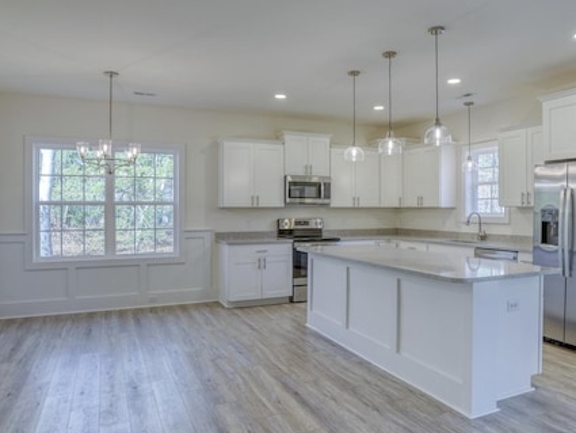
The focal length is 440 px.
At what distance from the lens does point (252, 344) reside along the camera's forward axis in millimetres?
4310

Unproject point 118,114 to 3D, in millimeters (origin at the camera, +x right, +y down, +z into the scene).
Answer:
(-2192, -1325, 5859)

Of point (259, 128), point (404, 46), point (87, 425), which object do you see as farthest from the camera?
point (259, 128)

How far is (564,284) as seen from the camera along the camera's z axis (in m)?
3.99

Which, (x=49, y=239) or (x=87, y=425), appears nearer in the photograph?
(x=87, y=425)

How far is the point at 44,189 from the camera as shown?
18.6 ft

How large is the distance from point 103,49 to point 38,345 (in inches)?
112

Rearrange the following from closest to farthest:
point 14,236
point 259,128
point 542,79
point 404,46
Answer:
point 404,46 < point 542,79 < point 14,236 < point 259,128

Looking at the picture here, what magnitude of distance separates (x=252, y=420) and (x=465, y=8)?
3.08m

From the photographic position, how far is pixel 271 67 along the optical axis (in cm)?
430

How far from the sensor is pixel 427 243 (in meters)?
5.94

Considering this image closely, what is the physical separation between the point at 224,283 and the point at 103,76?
2886 millimetres

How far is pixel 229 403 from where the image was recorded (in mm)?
3026

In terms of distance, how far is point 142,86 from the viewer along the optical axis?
5.05 m

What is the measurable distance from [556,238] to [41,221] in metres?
5.85

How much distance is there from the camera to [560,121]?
13.6 ft

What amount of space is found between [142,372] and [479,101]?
4889mm

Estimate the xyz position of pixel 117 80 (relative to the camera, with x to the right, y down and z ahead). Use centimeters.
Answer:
(-182, -145, 483)

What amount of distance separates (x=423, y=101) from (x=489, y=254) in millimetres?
2090

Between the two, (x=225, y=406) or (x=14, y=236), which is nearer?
(x=225, y=406)

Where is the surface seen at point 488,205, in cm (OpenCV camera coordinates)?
(274, -15, 580)

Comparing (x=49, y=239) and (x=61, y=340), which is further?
(x=49, y=239)

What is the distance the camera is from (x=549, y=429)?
100.0 inches
